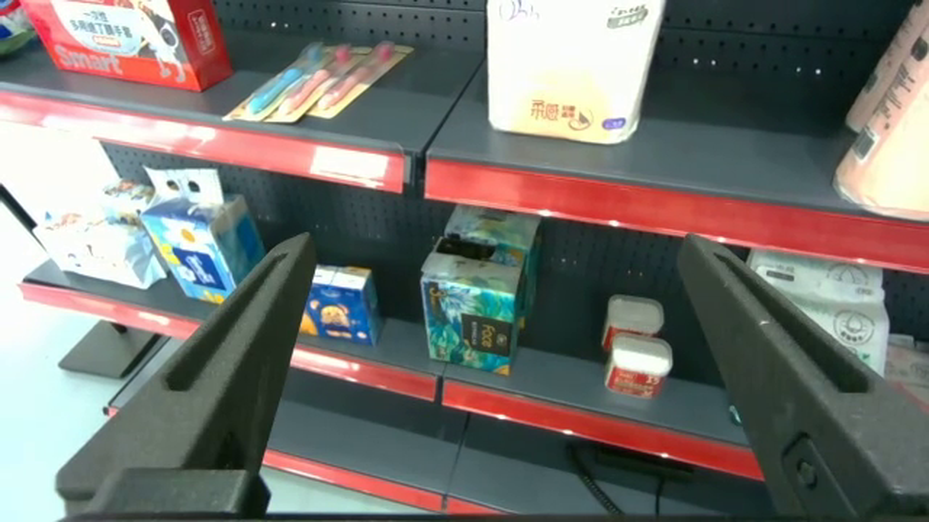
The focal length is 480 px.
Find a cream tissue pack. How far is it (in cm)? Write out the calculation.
Pixel: (569, 48)
Opposite edges: (488, 71), (648, 71)
Apparent size = 648 - 488 = 160 px
True size ~ 15.3 cm
Distance = focal length * true size / apparent size = 480 * 15.3 / 160 = 45.9 cm
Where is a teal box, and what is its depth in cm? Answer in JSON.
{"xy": [205, 234], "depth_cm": 71.0}
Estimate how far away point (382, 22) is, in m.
0.682
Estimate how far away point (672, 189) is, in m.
0.437
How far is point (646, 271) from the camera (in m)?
0.802
